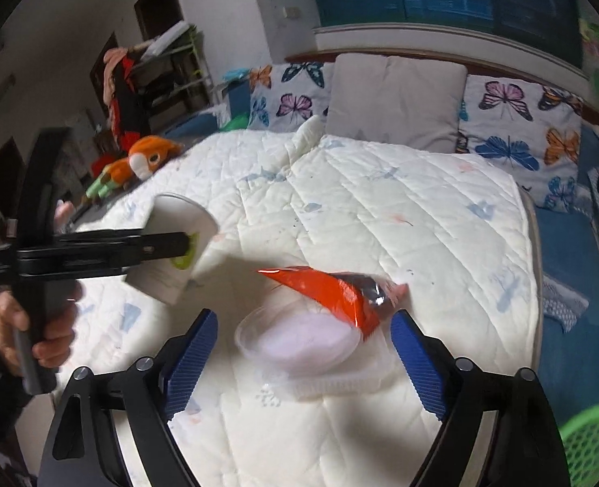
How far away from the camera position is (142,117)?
1246 mm

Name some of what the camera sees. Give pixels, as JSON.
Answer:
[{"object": "clear container", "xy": [298, 340]}]

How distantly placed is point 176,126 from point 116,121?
474mm

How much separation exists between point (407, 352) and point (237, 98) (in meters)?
1.733

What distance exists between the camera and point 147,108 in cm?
128.2

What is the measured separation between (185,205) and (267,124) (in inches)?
46.11

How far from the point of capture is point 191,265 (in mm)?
193

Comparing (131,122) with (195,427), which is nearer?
(195,427)

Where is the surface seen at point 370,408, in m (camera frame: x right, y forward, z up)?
(0.051, 0.148, -0.120)

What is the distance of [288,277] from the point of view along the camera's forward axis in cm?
17.5

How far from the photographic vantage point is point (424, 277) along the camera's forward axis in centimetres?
21.6

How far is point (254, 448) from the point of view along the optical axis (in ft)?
0.461

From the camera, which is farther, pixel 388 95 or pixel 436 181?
pixel 388 95

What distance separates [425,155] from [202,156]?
1.594 feet

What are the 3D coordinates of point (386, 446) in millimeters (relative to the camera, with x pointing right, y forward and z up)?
(60, 124, -142)

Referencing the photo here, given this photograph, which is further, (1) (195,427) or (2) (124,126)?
(2) (124,126)

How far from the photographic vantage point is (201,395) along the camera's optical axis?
17.7 centimetres

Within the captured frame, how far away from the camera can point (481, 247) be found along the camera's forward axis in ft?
0.728
